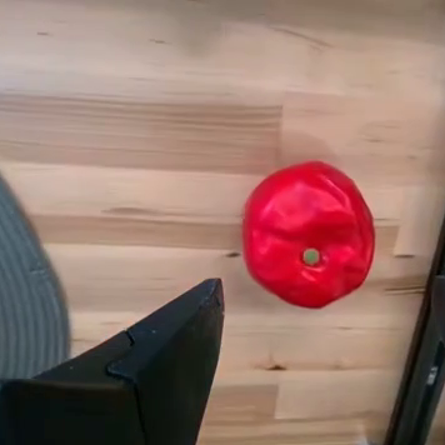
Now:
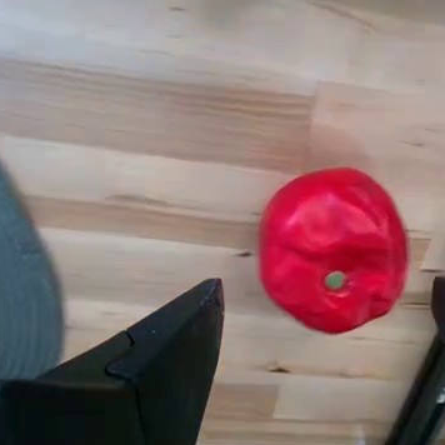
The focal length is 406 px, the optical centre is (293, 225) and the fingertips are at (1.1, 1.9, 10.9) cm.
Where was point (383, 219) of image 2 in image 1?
[346, 198]
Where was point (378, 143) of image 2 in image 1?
[340, 141]
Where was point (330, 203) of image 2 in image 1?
[300, 189]
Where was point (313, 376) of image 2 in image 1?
[309, 372]
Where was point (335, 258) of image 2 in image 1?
[309, 236]
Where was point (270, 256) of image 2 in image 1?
[252, 240]
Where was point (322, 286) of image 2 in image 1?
[300, 261]
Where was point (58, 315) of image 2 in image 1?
[64, 327]
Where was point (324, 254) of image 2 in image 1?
[299, 233]
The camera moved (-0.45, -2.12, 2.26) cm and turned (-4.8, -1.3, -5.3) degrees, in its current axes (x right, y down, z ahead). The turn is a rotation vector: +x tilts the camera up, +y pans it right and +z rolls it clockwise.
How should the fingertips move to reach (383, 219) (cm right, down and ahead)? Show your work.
Match in image 1: (346, 198)
Lens distortion: small
Without the rotation = (346, 198) rotated by (4.8, 1.3, 5.3) degrees = (360, 169)
Parallax in y = 169 - 219 = -50 px
Pixels from centre = 169 - 225 = -56 px
Depth = (focal length * move down - pixels from centre * move ahead) / parallax = (406 * (-2.12) - (-56) * 2.26) / (-50) = (-860.72 - (-126.56)) / (-50) = -734.16 / (-50) = 14.7 cm
Right of the camera = (x - centre x) * depth / focal length = (383 - 293) * 14.7 / 406 = 3.3 cm
Down from the camera = (y - centre y) * depth / focal length = (219 - 225) * 14.7 / 406 = -0.2 cm
Offset = (right, down, depth) - fingertips = (3.3, -0.2, 14.7) - (1.1, 1.9, 10.9) = (2.2, -2.1, 3.8) cm
Between the fingers? no
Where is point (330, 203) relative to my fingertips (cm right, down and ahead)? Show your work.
Match in image 1: (300, 189)
Lens distortion: small
Without the rotation = (300, 189) rotated by (4.8, 1.3, 5.3) degrees = (314, 156)
Parallax in y = 156 - 203 = -47 px
Pixels from centre = 156 - 225 = -69 px
Depth = (focal length * move down - pixels from centre * move ahead) / parallax = (406 * (-2.12) - (-69) * 2.26) / (-47) = (-860.72 - (-155.94)) / (-47) = -704.78 / (-47) = 15.0 cm
Right of the camera = (x - centre x) * depth / focal length = (330 - 293) * 15.0 / 406 = 1.4 cm
Down from the camera = (y - centre y) * depth / focal length = (203 - 225) * 15.0 / 406 = -0.8 cm
Offset = (right, down, depth) - fingertips = (1.4, -0.8, 15.0) - (1.1, 1.9, 10.9) = (0.3, -2.7, 4.1) cm
Between the fingers? no
